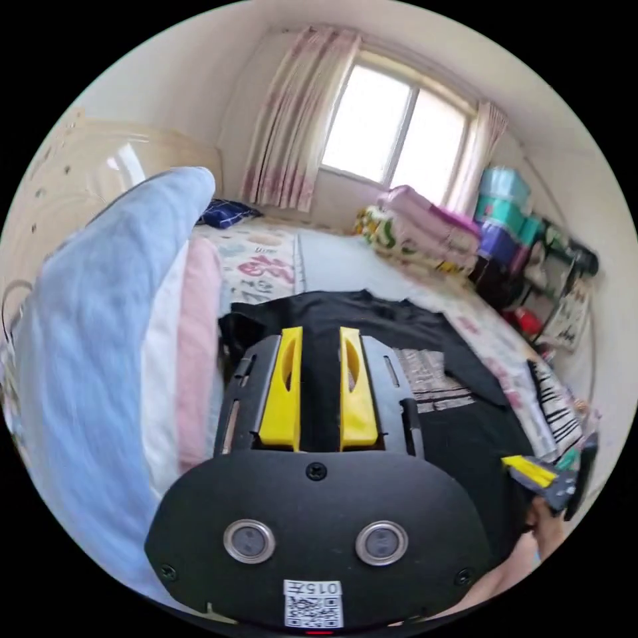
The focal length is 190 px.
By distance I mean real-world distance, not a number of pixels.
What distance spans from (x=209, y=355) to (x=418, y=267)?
1.34m

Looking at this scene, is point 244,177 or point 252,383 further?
point 244,177

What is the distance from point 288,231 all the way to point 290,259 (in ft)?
1.86

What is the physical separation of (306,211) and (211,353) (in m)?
1.61

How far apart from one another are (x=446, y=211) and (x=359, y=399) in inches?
57.01

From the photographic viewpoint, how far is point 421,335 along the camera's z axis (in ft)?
1.45

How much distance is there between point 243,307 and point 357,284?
1.268 feet

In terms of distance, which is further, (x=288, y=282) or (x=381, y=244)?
(x=381, y=244)

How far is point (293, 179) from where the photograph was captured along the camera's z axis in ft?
4.20

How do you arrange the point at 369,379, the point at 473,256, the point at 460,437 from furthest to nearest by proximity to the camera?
the point at 473,256 → the point at 460,437 → the point at 369,379

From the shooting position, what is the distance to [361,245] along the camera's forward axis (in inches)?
47.34

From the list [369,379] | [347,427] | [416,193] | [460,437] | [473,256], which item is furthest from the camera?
[473,256]

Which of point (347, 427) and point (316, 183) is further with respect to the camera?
point (316, 183)

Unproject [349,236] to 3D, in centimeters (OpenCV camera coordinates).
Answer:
(25.0, -75.1, 147.0)

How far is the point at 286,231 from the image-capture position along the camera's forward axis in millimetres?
1102

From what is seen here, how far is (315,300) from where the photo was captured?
0.45 metres

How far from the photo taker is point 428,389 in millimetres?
305

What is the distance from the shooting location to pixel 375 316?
464 millimetres

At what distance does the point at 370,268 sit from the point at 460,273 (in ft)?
3.35

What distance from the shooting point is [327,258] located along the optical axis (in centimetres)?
76.4

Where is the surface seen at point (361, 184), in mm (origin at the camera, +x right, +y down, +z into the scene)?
(375, -1289, 1406)

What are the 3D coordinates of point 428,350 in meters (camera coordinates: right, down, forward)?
(0.260, 0.062, 0.401)

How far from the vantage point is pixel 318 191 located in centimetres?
143.3
